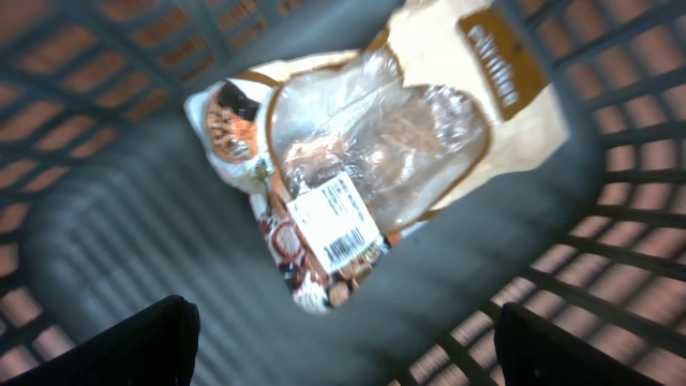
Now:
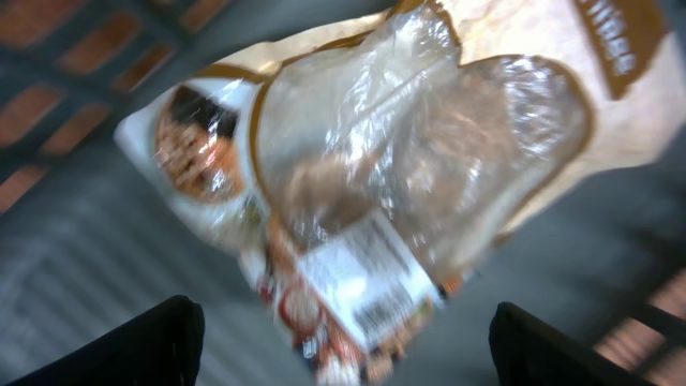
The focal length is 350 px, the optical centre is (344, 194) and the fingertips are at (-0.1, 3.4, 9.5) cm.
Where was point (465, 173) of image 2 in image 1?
[404, 157]
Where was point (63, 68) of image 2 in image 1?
[156, 63]
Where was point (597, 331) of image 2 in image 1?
[495, 287]
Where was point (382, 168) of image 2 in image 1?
[349, 146]
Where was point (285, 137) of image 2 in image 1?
[288, 122]
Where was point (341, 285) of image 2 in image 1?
[319, 220]
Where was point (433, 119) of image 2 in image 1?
[384, 119]
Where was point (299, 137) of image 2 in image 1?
[298, 123]
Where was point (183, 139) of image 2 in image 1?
[222, 116]
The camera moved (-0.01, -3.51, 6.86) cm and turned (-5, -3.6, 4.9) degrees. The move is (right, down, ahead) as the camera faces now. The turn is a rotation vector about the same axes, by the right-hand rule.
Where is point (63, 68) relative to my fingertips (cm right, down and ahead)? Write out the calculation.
Same point in image 1: (156, 63)
Lens distortion: small
Without the rotation = (156, 63) rotated by (5, 3.6, -4.9) degrees = (166, 48)
Disparity in x = 166 - 63 = 103 px
Pixels from centre = 166 - 344 = -178 px
Depth = (focal length * move right - pixels from centre * move ahead) / disparity = (350 * (-0.01) - (-178) * 6.86) / 103 = (-3.5 - (-1221.08)) / 103 = 1217.58 / 103 = 11.8 cm
Right of the camera = (x - centre x) * depth / focal length = (63 - 344) * 11.8 / 350 = -9.5 cm
Down from the camera = (y - centre y) * depth / focal length = (68 - 194) * 11.8 / 350 = -4.2 cm
From the fingertips = (right, down, depth) - fingertips = (-9.5, -4.2, 11.8) - (-0.1, 3.4, 9.5) = (-9.4, -7.6, 2.3) cm
Would closing now pinch that exact spot? no
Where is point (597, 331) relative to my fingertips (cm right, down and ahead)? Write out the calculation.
Same point in image 1: (495, 287)
Lens distortion: small
Without the rotation = (495, 287) rotated by (5, 3.6, -4.9) degrees = (525, 243)
Disparity in y = 243 - 331 = -88 px
Pixels from centre = 243 - 194 = 49 px
Depth = (focal length * move down - pixels from centre * move ahead) / disparity = (350 * (-3.51) - 49 * 6.86) / (-88) = (-1228.5 - 336.14) / (-88) = -1564.64 / (-88) = 17.8 cm
Right of the camera ≈ 13.1 cm
Down from the camera ≈ 7.1 cm
From the fingertips = (right, down, depth) - fingertips = (13.1, 7.1, 17.8) - (-0.1, 3.4, 9.5) = (13.2, 3.7, 8.3) cm
Would closing now pinch that exact spot? no
